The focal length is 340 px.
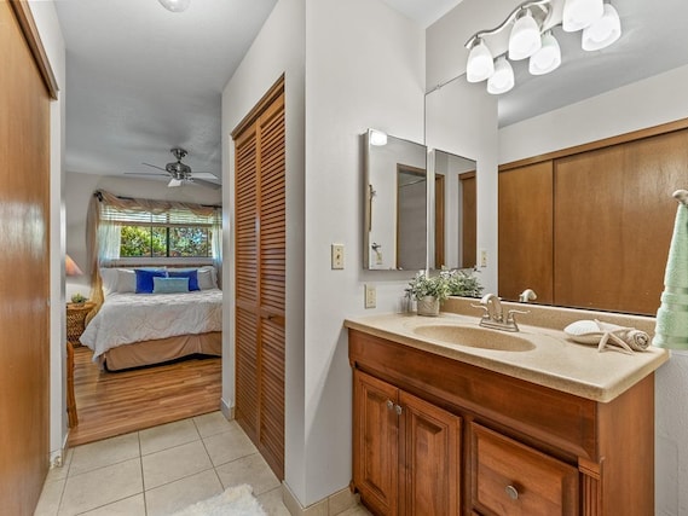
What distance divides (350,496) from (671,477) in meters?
1.21

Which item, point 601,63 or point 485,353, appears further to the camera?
point 601,63

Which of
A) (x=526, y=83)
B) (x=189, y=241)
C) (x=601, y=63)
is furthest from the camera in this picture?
(x=189, y=241)

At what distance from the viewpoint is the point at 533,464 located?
0.96 m

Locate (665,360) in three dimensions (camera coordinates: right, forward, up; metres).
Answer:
(1.01, 1.11, -0.32)

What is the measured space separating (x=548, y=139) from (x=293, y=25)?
1272mm

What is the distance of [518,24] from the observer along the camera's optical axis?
1520 millimetres

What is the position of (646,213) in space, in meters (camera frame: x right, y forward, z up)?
(1.04, 1.22, 0.15)

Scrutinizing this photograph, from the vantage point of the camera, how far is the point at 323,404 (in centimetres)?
156

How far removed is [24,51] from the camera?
1.34m

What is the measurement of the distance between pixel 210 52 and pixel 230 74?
27 centimetres

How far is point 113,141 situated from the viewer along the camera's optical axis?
147 inches

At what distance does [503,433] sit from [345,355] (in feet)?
2.51

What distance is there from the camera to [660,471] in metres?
1.15

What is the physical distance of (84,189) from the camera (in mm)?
5013

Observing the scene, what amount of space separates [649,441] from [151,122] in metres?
4.05

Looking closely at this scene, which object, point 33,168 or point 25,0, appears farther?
point 33,168

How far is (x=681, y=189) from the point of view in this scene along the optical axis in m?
1.13

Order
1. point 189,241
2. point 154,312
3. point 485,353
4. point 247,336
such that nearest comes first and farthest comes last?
1. point 485,353
2. point 247,336
3. point 154,312
4. point 189,241

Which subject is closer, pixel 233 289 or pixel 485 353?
pixel 485 353

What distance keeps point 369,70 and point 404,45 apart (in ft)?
1.16

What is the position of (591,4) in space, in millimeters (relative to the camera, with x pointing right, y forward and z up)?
(948, 1348, 975)

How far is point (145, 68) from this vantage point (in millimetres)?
2323
